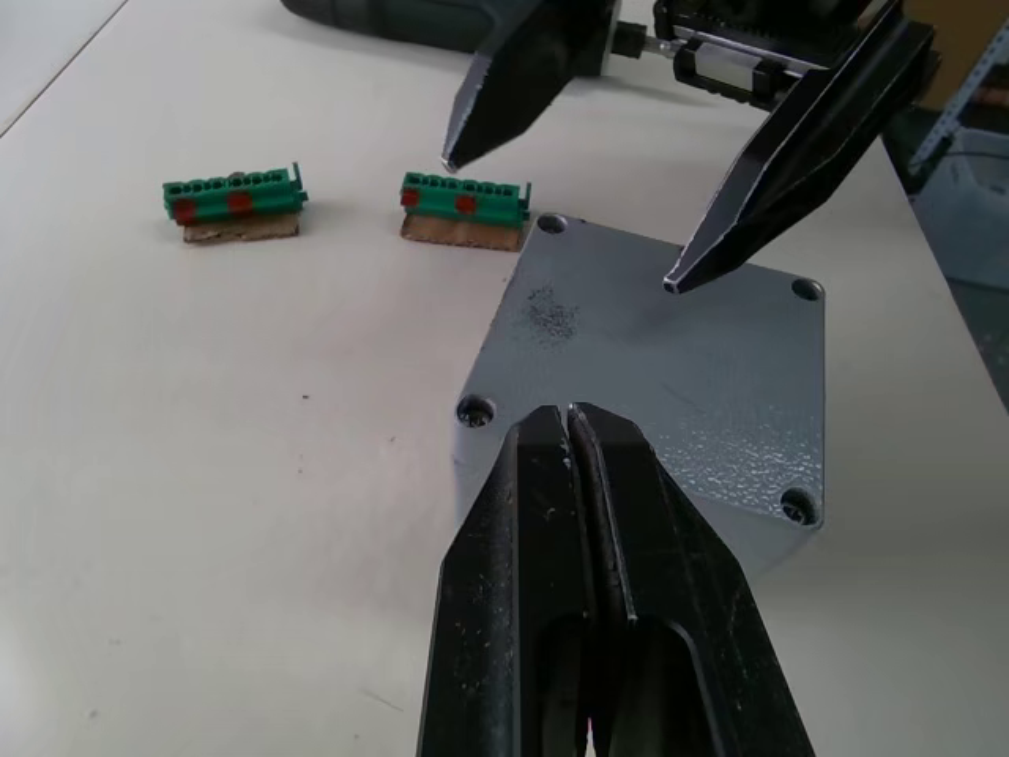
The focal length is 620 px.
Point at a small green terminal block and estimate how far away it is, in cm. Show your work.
Position in the image: (484, 204)
Endpoints: (400, 194), (529, 206)
Size in the image = sqrt((529 - 400)^2 + (206 - 194)^2) = 130 px
Physical size ≈ 4.8 cm
Depth = focal length * physical size / size in the image = 620 * 4.8 / 130 = 22.9 cm
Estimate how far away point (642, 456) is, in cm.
7.5
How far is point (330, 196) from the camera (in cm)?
24.6
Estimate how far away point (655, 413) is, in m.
0.129
